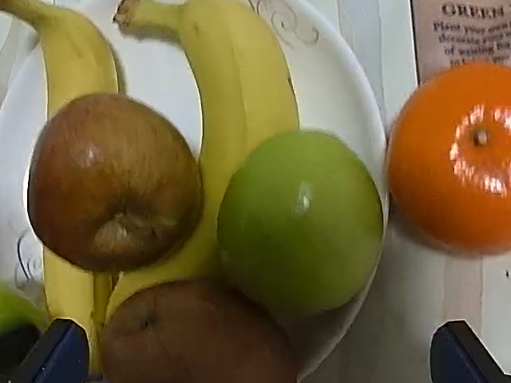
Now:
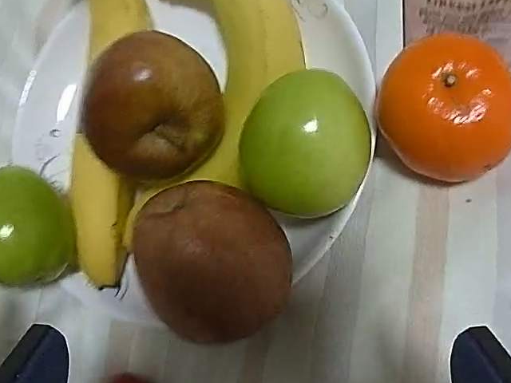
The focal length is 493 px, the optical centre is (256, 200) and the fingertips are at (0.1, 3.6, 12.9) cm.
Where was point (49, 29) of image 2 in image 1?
[7, 81]
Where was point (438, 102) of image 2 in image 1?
[464, 159]
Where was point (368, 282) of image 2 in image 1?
[388, 375]
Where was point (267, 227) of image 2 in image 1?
[257, 332]
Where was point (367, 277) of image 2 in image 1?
[387, 370]
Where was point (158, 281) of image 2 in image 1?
out of view
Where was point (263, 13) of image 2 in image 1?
[236, 52]
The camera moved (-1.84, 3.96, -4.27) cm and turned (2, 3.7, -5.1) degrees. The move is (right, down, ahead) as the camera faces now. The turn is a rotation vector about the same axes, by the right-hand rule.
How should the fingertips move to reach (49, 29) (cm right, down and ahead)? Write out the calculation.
Same point in image 1: (7, 81)
Lens distortion: noticeable, but triangulation still works here
Corrected for the turn = (7, 81) rotated by (-2, -3.7, 5.1) degrees = (-21, 72)
Parallax in x = -21 − 49 = -70 px
Pixels from centre = -21 − 256 = -277 px
Depth = (focal length × move right − pixels from centre × move ahead) / parallax = (493 × (-1.84) − (-277) × (-4.27)) / (-70) = (-907.12 − 1182.79) / (-70) = -2089.91 / (-70) = 29.9 cm
Right of the camera ≈ -14.1 cm
Down from the camera ≈ -11.6 cm
Offset = (right, down, depth) − fingertips = (-14.1, -11.6, 29.9) − (0.1, 3.6, 12.9) = (-14.2, -15.2, 17.0) cm
Between the fingers? no
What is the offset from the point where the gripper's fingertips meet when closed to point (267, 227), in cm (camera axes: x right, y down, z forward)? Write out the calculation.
Same point in image 1: (257, 332)
Lens distortion: small
Corrected for the turn = (257, 332) rotated by (-2, -3.7, 5.1) degrees = (212, 349)
Parallax in y = 349 − 227 = 122 px
Pixels from centre = 349 − 200 = 149 px
Depth = (focal length × move down − pixels from centre × move ahead) / parallax = (493 × 3.96 − 149 × (-4.27)) / 122 = (1952.28 − (-636.23)) / 122 = 2588.51 / 122 = 21.2 cm
Right of the camera = (x − centre x) × depth / focal length = (267 − 256) × 21.2 / 493 = 0.5 cm
Down from the camera = (y − centre y) × depth / focal length = (227 − 200) × 21.2 / 493 = 1.2 cm
Offset = (right, down, depth) − fingertips = (0.5, 1.2, 21.2) − (0.1, 3.6, 12.9) = (0.4, -2.4, 8.3) cm
Between the fingers? no
